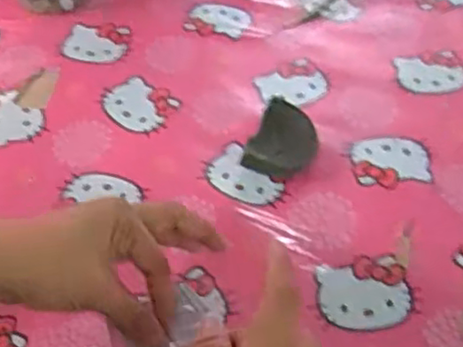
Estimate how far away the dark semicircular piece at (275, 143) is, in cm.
64.8
